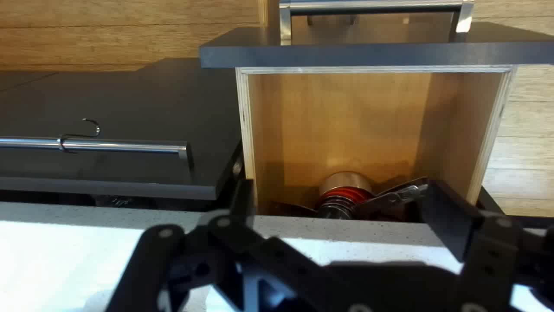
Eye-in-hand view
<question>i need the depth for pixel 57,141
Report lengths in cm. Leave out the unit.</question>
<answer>39.8</answer>
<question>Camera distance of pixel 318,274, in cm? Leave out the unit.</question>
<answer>8.2</answer>
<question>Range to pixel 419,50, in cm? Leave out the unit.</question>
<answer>26.3</answer>
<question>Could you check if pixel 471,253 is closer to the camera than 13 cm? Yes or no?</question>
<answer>yes</answer>
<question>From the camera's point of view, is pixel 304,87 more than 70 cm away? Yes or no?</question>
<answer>no</answer>
